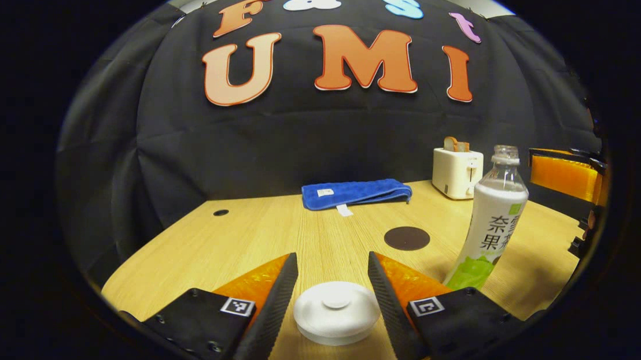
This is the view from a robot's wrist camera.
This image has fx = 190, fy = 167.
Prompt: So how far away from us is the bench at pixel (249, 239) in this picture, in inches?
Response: 16.2 in

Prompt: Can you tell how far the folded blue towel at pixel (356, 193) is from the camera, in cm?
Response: 60.0 cm

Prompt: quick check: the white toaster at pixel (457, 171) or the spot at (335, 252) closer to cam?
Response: the spot at (335, 252)

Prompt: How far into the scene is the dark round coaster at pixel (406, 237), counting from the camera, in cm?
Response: 34.3 cm

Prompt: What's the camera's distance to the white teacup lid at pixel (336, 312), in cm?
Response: 14.1 cm

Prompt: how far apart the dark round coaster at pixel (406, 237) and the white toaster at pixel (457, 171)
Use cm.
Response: 29.4 cm

